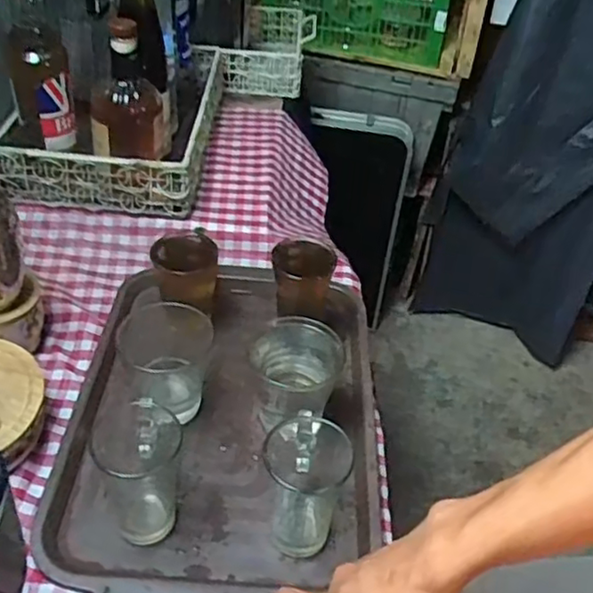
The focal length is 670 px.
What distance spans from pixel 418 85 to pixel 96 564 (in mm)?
1169

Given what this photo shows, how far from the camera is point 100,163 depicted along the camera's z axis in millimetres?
819

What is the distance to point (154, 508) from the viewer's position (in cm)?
59.9

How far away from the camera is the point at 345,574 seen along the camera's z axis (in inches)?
17.57

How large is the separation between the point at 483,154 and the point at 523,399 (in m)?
0.59

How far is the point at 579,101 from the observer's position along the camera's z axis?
4.431 feet

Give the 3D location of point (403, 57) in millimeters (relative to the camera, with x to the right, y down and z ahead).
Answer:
(232, -517, 1443)

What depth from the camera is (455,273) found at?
172.5 cm

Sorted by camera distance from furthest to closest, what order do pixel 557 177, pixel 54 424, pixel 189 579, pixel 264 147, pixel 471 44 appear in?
pixel 557 177, pixel 471 44, pixel 264 147, pixel 54 424, pixel 189 579

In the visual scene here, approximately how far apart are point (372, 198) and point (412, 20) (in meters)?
0.40

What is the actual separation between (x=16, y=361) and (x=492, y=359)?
132.8 cm

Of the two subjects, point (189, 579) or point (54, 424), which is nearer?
point (189, 579)

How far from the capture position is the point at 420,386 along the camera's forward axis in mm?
1650

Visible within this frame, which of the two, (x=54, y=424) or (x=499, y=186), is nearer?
(x=54, y=424)

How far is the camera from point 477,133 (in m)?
1.47

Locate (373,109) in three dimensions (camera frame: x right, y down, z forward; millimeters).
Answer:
(166, -405, 1442)

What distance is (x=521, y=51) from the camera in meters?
1.35

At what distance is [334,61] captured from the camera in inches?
56.19

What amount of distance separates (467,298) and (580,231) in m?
0.33

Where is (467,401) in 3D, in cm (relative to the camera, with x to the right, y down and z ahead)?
(41.1, 25.2, 161.8)

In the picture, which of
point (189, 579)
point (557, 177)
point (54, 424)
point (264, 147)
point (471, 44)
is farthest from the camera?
point (557, 177)

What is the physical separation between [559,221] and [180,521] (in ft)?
4.22

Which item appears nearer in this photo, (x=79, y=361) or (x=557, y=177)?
(x=79, y=361)
